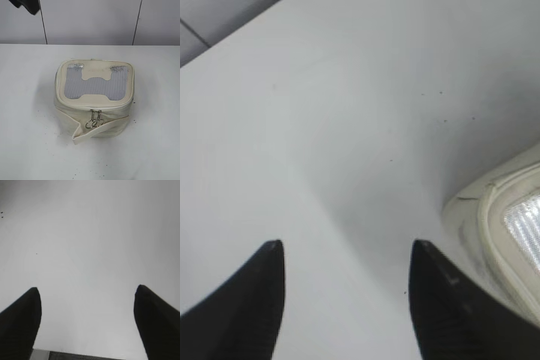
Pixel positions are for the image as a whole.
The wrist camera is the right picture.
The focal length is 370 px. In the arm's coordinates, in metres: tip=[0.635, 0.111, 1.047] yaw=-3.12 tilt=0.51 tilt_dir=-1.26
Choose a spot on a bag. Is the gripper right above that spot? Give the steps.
Bag: at (518, 226)
Where the gripper would land: (381, 227)
Error right in the image ≈ 0.094 m
Error up in the image ≈ 0.009 m
Image right, in the arm's axes = (cos(yaw), sin(yaw)) = (cos(-3.12), sin(-3.12)) = (-1.000, -0.022)
Image up, in the arm's axes = (-sin(yaw), cos(yaw)) = (0.022, -1.000)
Move = error right × image right + error up × image up = 0.094 × (-1.000, -0.022) + 0.009 × (0.022, -1.000) = (-0.094, -0.011) m
Target = tip + move = (0.635, 0.111) + (-0.094, -0.011) = (0.541, 0.100) m
Distance to move = √((-0.094)² + (-0.011)²) = 0.095 m
Lined up (within 0.02 m)? 0.095 ≥ 0.02, so no
